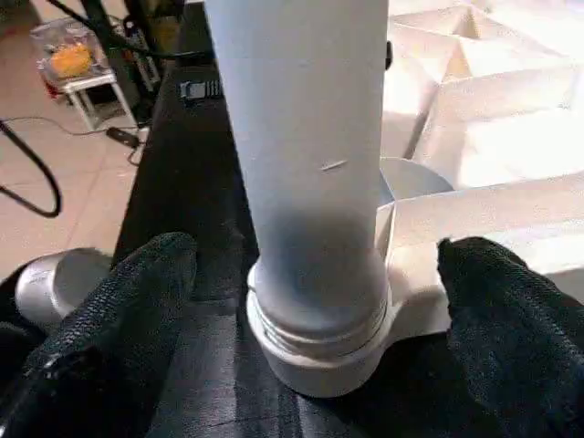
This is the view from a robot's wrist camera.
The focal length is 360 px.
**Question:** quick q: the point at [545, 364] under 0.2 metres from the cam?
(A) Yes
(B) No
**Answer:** A

